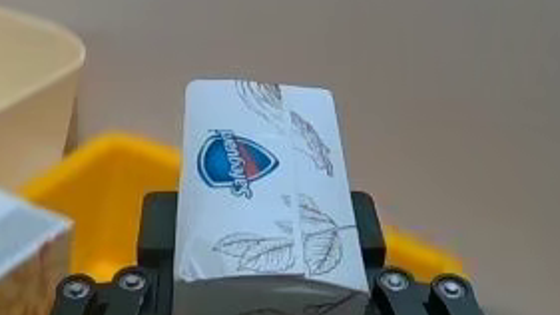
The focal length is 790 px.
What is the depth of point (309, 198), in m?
0.15
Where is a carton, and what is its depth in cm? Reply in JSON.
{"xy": [272, 280], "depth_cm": 14.1}
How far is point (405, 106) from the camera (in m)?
0.41
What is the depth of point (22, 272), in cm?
23.0
